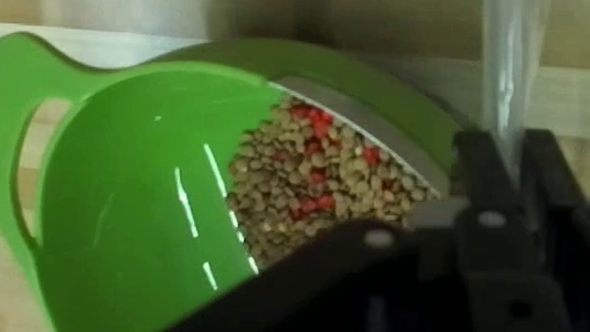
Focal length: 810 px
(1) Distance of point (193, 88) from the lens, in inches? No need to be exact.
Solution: 12 in
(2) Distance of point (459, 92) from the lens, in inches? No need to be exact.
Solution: 12 in
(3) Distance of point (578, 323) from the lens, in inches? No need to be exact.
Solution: 5 in
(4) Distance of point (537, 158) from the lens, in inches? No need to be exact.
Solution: 6 in
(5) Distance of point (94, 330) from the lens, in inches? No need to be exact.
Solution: 13 in
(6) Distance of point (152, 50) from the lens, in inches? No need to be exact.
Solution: 14 in
